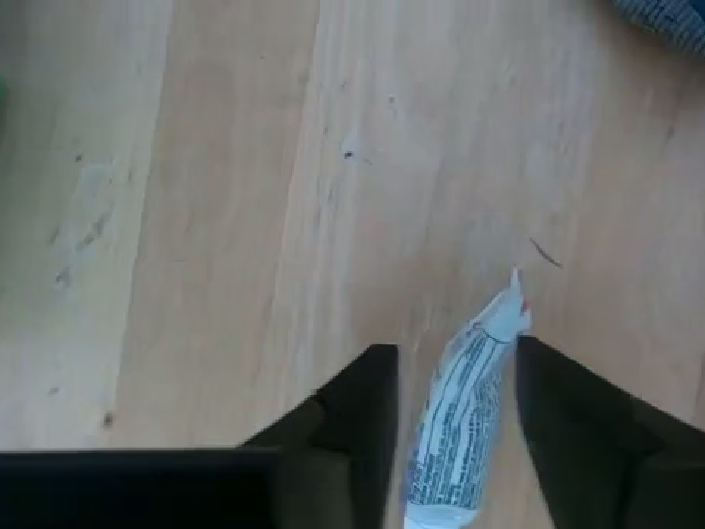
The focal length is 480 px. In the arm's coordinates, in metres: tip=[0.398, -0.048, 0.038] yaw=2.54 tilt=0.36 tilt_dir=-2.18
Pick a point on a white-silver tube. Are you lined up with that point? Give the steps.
White-silver tube: at (454, 419)
Going straight down, the gripper lands at: (443, 331)
Error right in the image ~ 0.002 m
Error up in the image ~ -0.022 m
Image right, in the arm's axes = (cos(yaw), sin(yaw)) = (cos(2.54), sin(2.54)) = (-0.824, 0.566)
Image up, in the arm's axes = (-sin(yaw), cos(yaw)) = (-0.566, -0.824)
Move = error right * image right + error up * image up = 0.002 * (-0.824, 0.566) + (-0.022) * (-0.566, -0.824) = (0.011, 0.019) m
Target = tip + move = (0.398, -0.048) + (0.011, 0.019) = (0.409, -0.029) m
Length of the move = sqrt(0.011**2 + 0.019**2) = 0.022 m
Lined up (within 0.02 m)? 0.022 >= 0.02, so no
